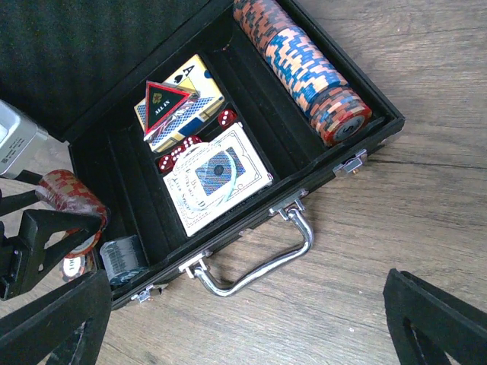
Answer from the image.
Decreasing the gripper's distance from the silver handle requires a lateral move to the left.
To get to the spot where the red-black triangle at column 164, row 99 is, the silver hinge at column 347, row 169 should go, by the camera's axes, 15.2 centimeters to the left, 7.3 centimeters up and 8.0 centimeters forward.
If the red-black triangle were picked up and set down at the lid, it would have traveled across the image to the left.
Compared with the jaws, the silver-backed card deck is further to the left in the image.
